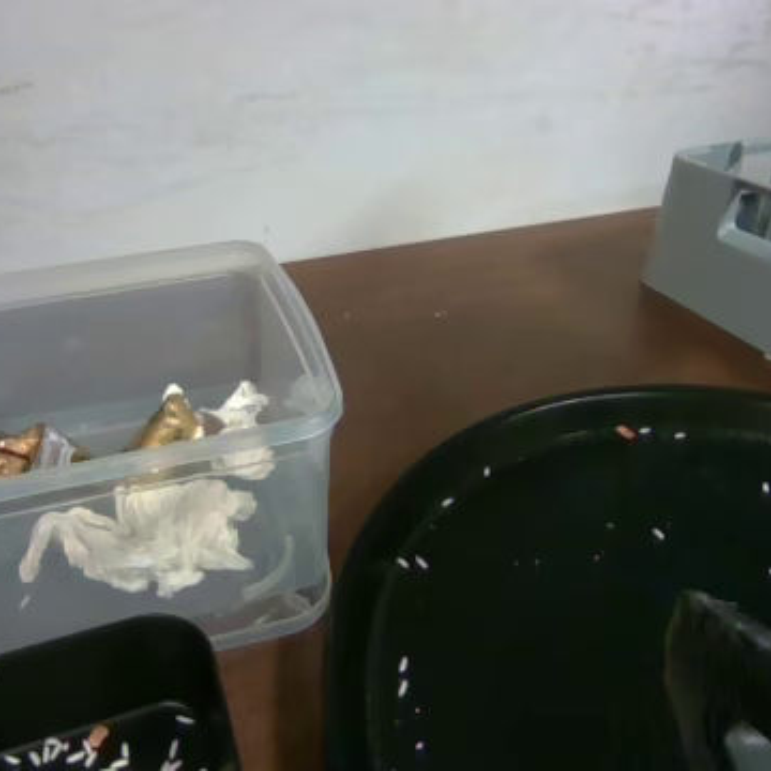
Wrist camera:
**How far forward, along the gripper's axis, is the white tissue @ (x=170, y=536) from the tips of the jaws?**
~14.7 cm

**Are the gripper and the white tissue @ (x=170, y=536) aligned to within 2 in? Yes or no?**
no

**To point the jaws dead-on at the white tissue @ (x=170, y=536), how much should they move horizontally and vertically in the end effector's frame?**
6.2 cm to the left / 9.9 cm down

